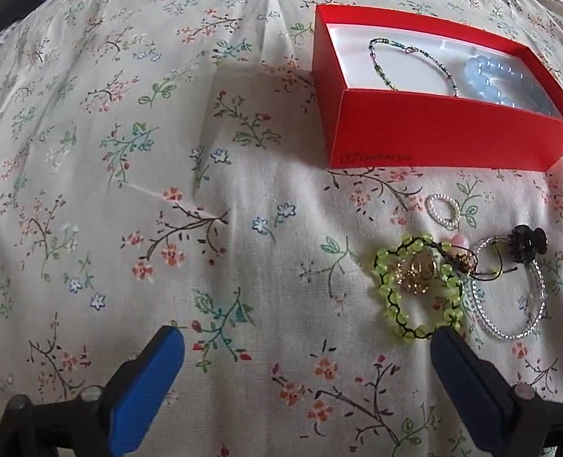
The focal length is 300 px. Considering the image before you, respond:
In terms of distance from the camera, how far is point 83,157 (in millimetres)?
175

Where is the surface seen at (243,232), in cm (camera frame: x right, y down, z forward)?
(-1.9, 0.2, 14.7)

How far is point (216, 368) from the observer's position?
12.6cm

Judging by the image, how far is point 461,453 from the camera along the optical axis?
0.097 metres

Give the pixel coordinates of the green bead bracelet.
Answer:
(416, 287)

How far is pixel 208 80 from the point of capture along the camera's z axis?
18.8 cm

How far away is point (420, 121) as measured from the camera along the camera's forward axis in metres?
0.129

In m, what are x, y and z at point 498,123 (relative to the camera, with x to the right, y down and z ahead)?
(0.115, -0.059, 0.124)

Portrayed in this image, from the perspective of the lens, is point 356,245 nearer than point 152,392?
No

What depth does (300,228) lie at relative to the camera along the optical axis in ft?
0.487

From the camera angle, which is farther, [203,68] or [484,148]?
[203,68]

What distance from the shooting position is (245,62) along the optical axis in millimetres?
196

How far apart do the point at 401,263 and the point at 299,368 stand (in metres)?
0.072

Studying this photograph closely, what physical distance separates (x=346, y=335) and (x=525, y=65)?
0.808 ft

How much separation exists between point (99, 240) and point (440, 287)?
0.604 feet

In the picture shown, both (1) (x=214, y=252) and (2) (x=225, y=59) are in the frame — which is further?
(2) (x=225, y=59)

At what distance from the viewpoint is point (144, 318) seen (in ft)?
0.434

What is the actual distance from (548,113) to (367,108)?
147 millimetres
